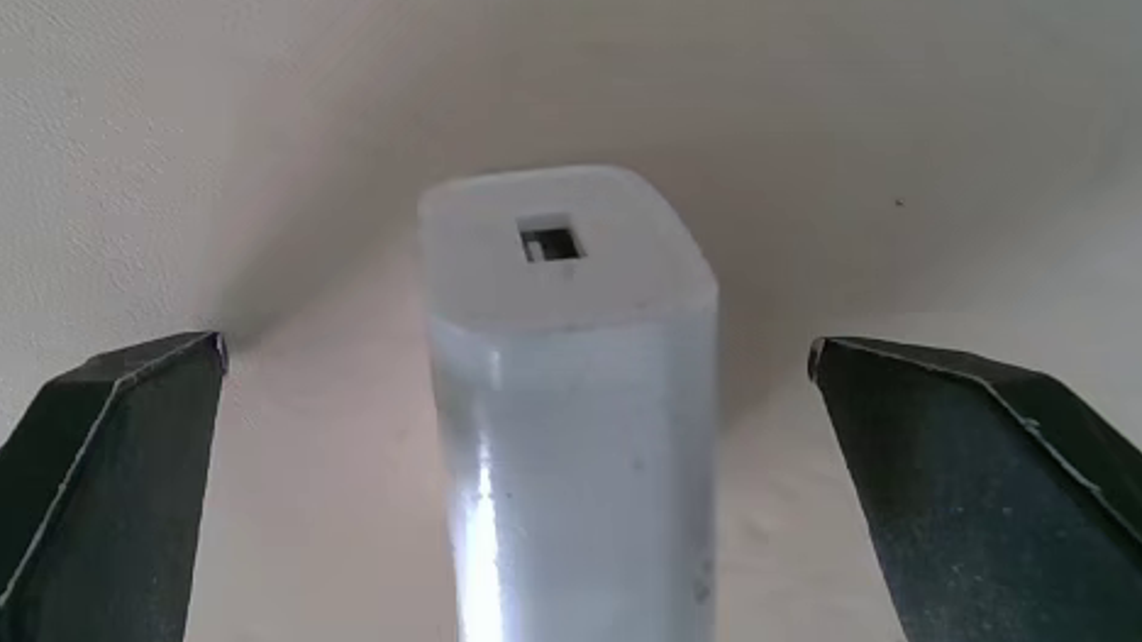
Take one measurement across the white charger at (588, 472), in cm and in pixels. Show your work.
Real span ≈ 2.3 cm
Opposite edges: (448, 486), (713, 461)
Span in pixels = √((713 − 448)² + (486 − 461)²) = 266 px
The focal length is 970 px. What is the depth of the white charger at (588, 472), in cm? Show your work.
Depth = focal length × real span ÷ span in pixels = 970 × 2.3 ÷ 266 = 8.4 cm
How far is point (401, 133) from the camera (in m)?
0.100
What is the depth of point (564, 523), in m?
0.081
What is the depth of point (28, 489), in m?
0.065
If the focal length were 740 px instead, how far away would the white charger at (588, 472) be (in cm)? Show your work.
Depth = focal length × real span ÷ span in pixels = 740 × 2.3 ÷ 266 = 6.4 cm
